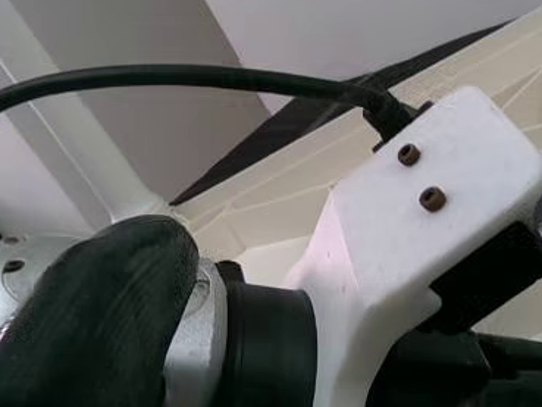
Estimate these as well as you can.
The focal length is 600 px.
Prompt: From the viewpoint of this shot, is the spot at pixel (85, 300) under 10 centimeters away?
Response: Yes.

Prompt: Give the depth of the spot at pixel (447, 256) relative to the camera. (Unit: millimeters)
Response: Approx. 106 millimeters.

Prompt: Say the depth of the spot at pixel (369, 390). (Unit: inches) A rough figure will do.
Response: Approx. 5 inches.

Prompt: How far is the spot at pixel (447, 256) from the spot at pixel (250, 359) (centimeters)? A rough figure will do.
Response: Approx. 5 centimeters.

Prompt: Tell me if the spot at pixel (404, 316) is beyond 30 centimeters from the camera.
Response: No.

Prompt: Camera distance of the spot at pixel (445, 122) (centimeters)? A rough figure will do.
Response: Approx. 13 centimeters.

